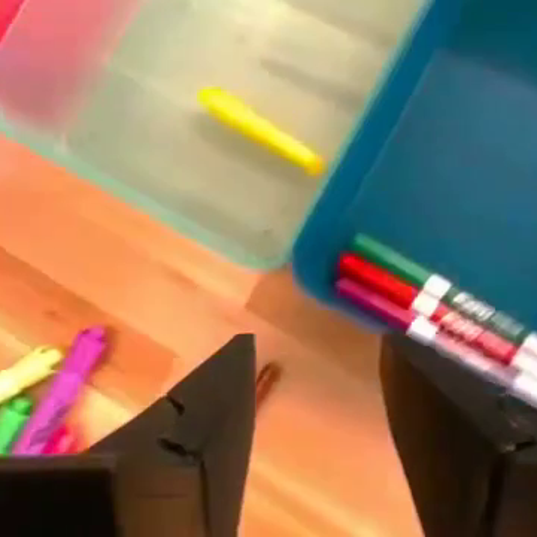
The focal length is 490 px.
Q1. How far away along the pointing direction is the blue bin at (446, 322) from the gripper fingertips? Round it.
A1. about 14 cm

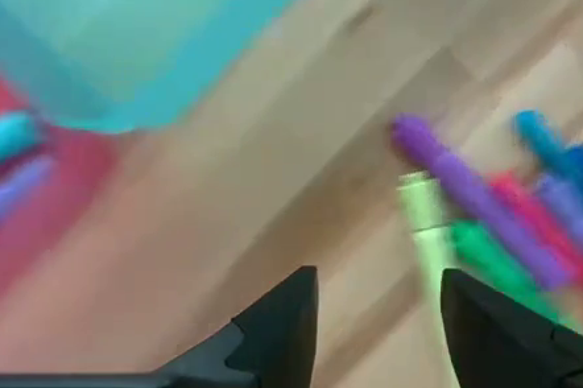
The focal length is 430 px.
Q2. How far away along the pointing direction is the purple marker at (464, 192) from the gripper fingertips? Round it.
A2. about 11 cm

